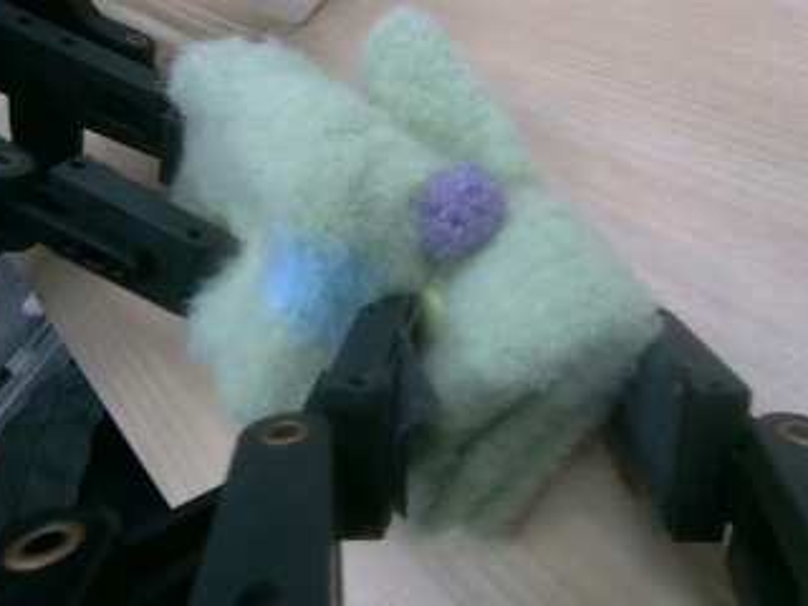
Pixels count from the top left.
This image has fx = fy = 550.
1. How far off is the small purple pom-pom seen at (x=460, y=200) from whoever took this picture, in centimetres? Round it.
About 9 cm
